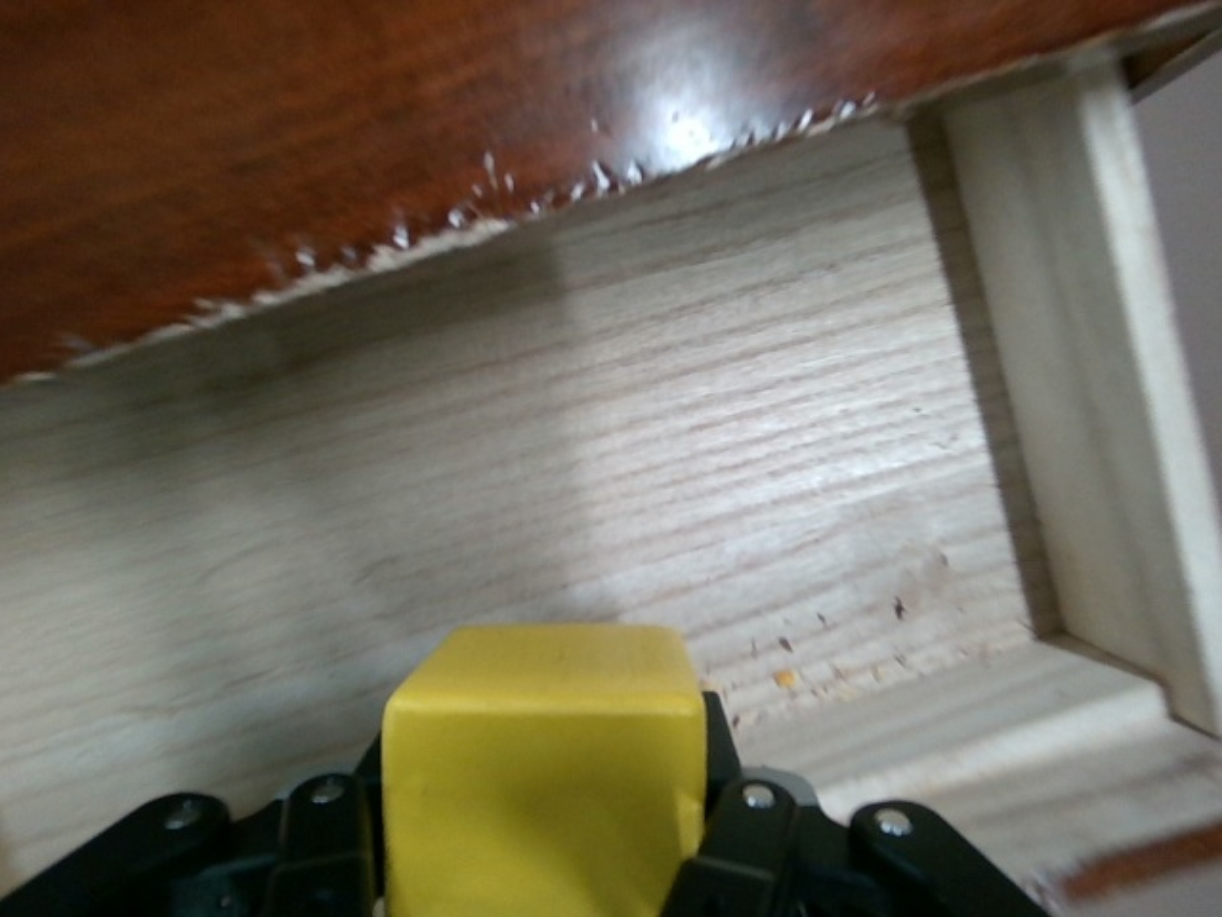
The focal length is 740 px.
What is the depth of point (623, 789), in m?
0.108
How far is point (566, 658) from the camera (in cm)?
13.0
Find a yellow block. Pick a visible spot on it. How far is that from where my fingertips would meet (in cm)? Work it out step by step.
Where the fingertips would meet: at (567, 730), depth ≈ 16.4 cm
Yellow block: at (545, 744), depth ≈ 10.8 cm
Ahead = object depth - fingertip depth = 10.8 - 16.4 = -5.6 cm
Right of the fingertips ≈ 0.0 cm
Down from the fingertips ≈ -1.8 cm
Total distance = √(ahead² + right² + down²) = √((-5.6)² + 0.0² + (-1.8)²) = 5.9 cm
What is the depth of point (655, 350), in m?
0.200
